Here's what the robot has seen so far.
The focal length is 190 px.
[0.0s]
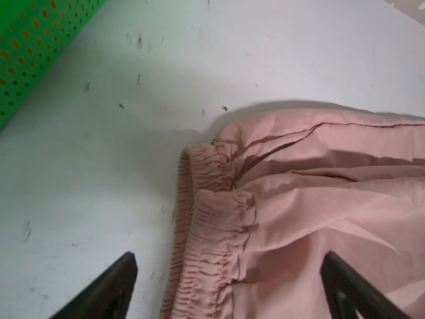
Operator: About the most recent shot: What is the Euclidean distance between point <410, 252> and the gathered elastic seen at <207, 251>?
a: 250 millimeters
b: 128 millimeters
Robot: a
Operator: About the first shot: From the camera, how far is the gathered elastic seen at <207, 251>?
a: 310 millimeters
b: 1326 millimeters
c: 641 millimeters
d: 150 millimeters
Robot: d
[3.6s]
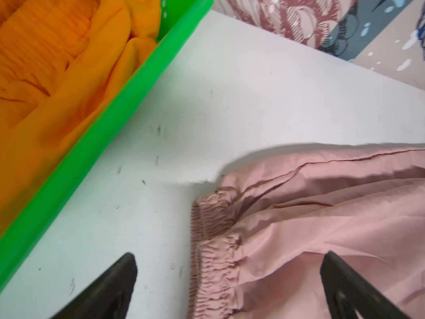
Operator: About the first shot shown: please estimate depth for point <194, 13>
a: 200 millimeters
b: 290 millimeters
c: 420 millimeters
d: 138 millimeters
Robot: a
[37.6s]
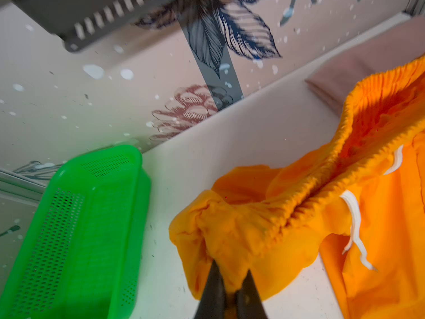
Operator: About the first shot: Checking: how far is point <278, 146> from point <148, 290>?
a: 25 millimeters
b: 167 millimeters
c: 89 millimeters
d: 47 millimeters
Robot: b
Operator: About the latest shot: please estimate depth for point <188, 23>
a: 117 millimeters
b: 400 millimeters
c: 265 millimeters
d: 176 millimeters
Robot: b
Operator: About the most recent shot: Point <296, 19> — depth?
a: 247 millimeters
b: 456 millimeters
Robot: b
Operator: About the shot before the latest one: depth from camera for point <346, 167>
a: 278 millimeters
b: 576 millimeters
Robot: a
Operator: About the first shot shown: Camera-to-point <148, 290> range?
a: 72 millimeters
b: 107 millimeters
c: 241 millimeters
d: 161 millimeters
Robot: d
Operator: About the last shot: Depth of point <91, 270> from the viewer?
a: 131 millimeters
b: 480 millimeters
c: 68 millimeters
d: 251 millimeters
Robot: b
